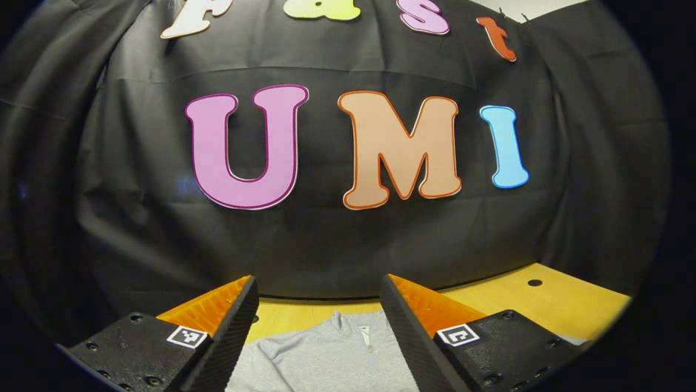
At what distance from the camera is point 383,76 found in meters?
0.52

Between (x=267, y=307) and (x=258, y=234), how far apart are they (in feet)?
0.78

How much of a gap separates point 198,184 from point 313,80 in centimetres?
40.5

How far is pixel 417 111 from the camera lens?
54.1 cm

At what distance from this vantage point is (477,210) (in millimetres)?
584

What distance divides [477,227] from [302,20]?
31.95 inches

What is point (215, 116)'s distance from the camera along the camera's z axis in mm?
474

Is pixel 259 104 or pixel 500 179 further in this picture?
pixel 500 179

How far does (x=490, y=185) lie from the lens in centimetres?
58.1

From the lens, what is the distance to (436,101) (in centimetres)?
54.5

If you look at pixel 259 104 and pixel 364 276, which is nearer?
pixel 259 104

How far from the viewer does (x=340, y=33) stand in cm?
49.9

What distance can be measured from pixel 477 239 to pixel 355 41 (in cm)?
69.8

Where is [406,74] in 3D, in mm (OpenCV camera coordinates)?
(163, -349, 527)

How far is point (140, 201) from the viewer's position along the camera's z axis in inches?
18.03

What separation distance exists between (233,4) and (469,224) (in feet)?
3.34

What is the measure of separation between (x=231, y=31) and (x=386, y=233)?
752mm

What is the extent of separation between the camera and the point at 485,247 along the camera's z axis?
23.54 inches

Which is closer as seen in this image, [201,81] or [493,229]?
[201,81]

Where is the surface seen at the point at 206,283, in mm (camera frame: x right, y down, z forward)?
(-391, 299, 552)

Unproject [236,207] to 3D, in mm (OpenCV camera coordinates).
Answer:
(-261, 34, 516)
